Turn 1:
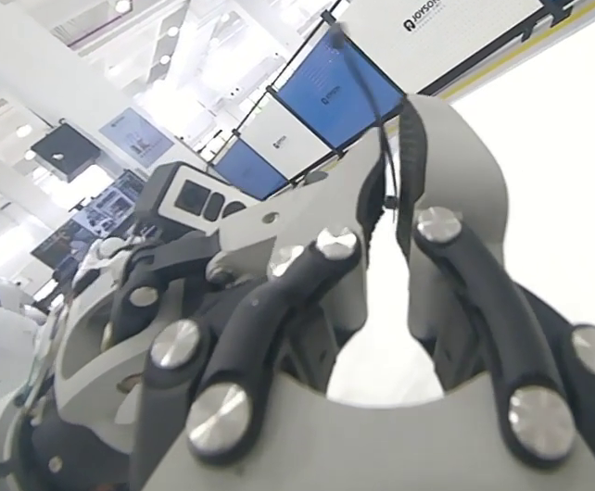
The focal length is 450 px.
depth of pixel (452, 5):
2.19 m
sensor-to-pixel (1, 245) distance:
8.01 m
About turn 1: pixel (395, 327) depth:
0.39 m
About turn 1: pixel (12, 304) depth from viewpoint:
1.62 m
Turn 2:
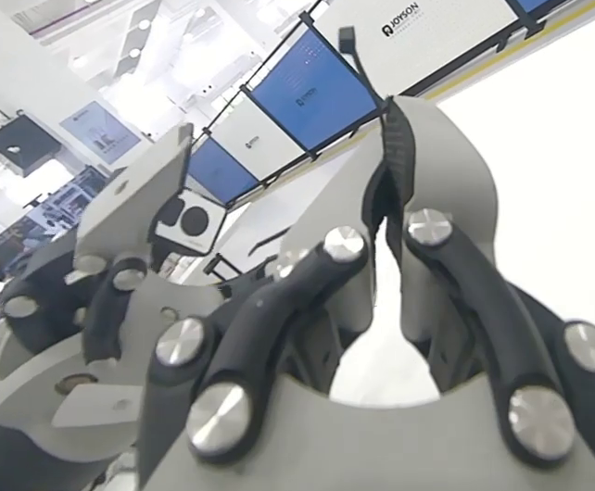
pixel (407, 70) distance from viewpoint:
2.65 m
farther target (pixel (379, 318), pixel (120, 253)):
Pixel (379, 318)
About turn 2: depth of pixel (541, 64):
0.41 m
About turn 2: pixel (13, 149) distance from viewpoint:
4.98 m
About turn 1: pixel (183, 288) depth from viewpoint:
0.18 m
